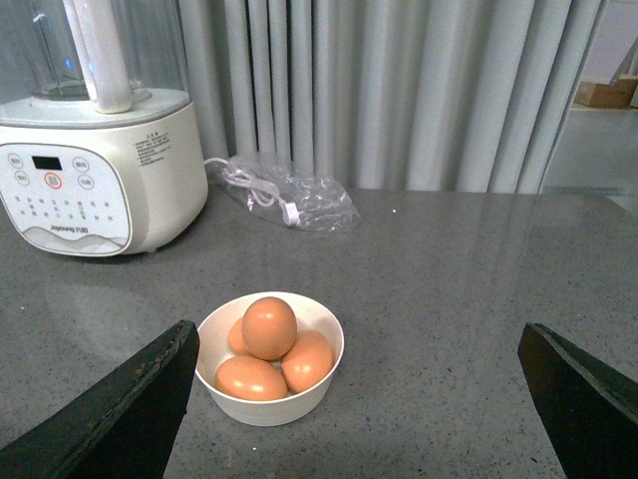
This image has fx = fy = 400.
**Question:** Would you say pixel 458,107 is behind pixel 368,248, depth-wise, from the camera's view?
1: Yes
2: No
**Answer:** 1

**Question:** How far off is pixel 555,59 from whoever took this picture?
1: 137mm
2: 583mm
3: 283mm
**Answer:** 2

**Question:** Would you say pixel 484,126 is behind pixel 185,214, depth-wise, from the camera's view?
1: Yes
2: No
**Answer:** 1

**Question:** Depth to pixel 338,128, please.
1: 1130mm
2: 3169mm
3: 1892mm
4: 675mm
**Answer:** 4

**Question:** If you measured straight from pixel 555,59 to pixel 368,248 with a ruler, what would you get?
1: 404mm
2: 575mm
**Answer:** 1

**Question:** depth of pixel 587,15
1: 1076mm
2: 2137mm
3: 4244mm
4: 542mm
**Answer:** 4

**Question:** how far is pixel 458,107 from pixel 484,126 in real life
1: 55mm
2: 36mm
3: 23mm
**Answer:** 1

